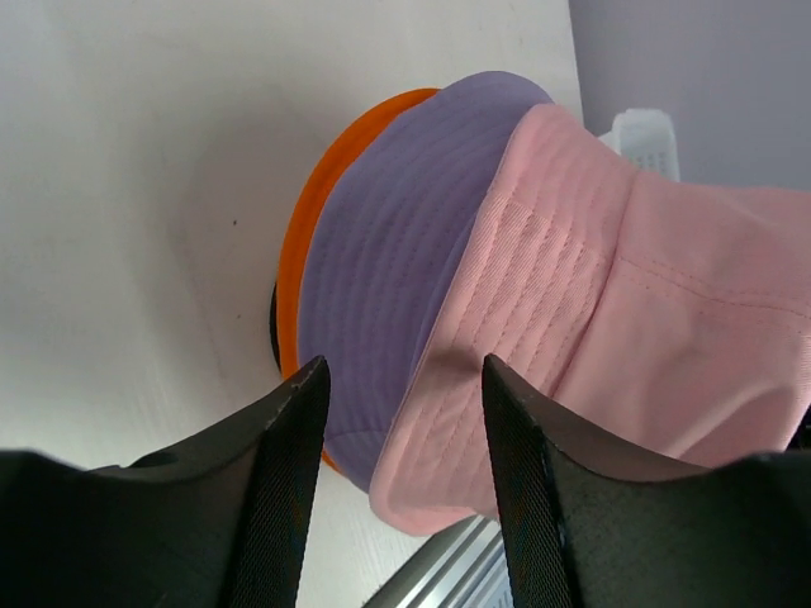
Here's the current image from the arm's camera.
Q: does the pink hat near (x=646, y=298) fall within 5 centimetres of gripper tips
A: No.
